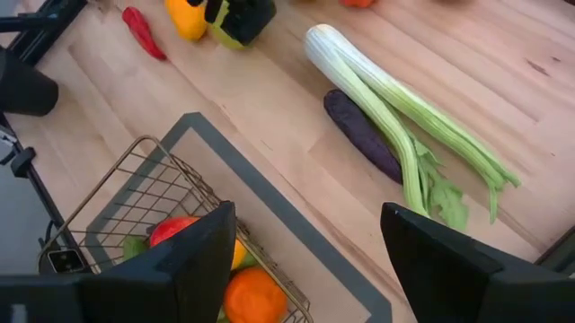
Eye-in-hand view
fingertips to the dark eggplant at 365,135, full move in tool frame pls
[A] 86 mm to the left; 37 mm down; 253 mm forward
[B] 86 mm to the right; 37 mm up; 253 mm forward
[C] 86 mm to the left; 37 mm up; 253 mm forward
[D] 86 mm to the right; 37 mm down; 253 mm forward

D

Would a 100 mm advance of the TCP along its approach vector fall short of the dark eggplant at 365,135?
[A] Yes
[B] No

A

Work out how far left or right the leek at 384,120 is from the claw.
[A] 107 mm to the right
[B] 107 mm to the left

A

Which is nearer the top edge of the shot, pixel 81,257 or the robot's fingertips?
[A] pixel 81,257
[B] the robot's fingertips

B

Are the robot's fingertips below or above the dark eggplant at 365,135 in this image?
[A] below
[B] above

A

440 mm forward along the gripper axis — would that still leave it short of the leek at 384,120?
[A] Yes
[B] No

B

